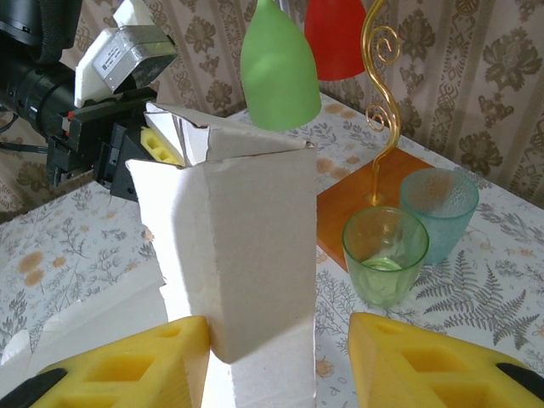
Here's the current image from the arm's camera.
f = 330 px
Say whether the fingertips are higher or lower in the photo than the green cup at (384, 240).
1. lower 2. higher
1. lower

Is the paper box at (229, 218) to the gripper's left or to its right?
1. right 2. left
2. left

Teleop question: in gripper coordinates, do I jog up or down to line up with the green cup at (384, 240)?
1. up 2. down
2. down

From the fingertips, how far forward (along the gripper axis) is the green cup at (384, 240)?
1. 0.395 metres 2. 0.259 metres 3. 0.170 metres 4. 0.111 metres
2. 0.259 metres

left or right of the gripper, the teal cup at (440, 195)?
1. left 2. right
2. right

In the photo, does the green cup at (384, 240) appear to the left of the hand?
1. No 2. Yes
1. No

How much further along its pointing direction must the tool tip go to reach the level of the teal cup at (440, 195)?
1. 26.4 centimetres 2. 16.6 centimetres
1. 26.4 centimetres

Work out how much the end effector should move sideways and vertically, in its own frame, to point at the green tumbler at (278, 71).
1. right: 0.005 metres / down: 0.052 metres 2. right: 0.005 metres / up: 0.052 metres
2. right: 0.005 metres / up: 0.052 metres

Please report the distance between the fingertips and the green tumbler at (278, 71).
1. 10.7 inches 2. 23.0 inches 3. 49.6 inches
1. 10.7 inches

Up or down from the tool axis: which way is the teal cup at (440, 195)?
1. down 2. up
1. down

